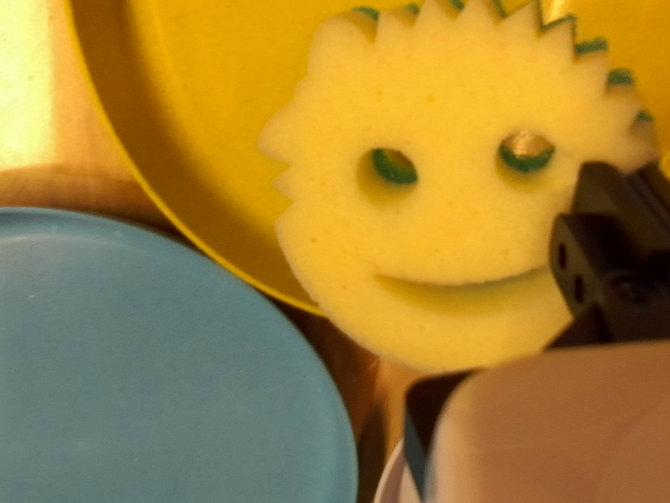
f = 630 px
(1) What's the depth to point (324, 95)?
A: 6 inches B: 3 inches
Solution: A
(2) Measured from the camera, is point (449, 423) farther than point (474, 235)?
A: Yes B: No
Solution: B
(3) Can you tell if point (303, 233) is more than 15 inches away from the camera?
A: Yes B: No
Solution: B
(4) Is point (480, 338) or point (131, 328) the nearer one?
A: point (480, 338) B: point (131, 328)
Solution: A
(5) I need to know: is point (586, 374) over 6.2 inches from the camera?
A: No B: Yes
Solution: A
(6) From point (586, 374), how far is point (474, 235)?
A: 6 inches B: 2 inches C: 3 inches D: 1 inch
Solution: C
(7) How far are point (324, 95) and point (131, 328) from each other?
A: 30 inches B: 3 inches C: 14 inches D: 7 inches
Solution: D
